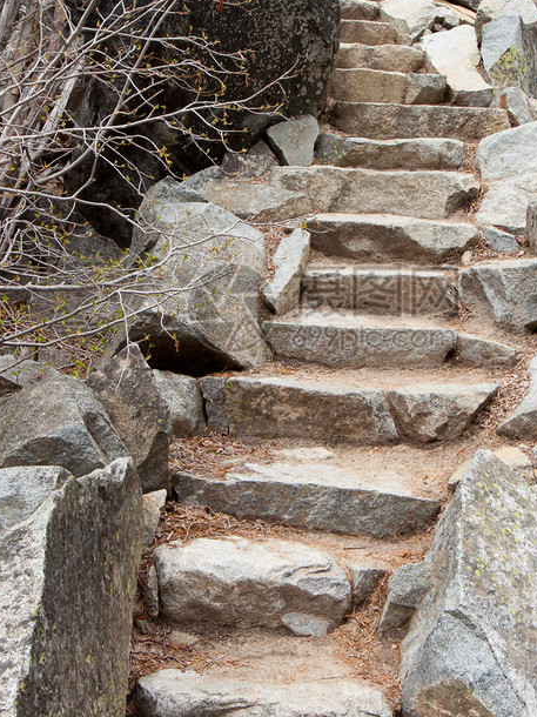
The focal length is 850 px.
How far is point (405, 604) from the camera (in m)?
3.45
